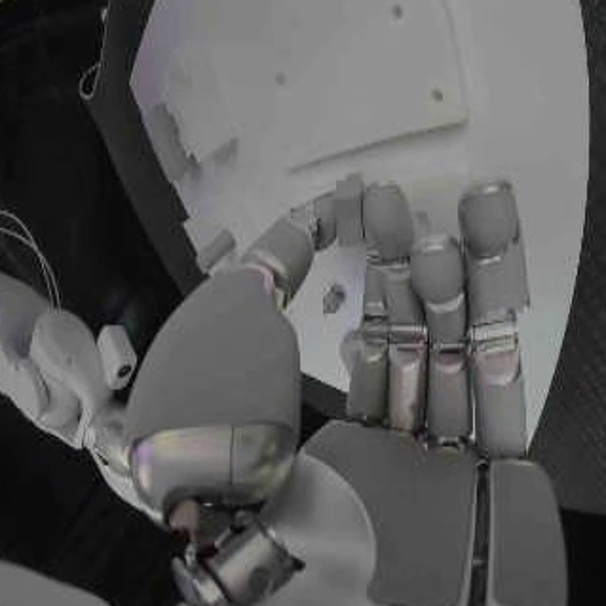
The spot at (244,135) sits 6.4in from the camera.
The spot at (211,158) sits 8.1in from the camera.
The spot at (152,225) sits 18.3in from the camera.
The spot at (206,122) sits 6.1in from the camera.
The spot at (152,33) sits 6.3in from the camera.
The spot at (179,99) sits 6.5in from the camera.
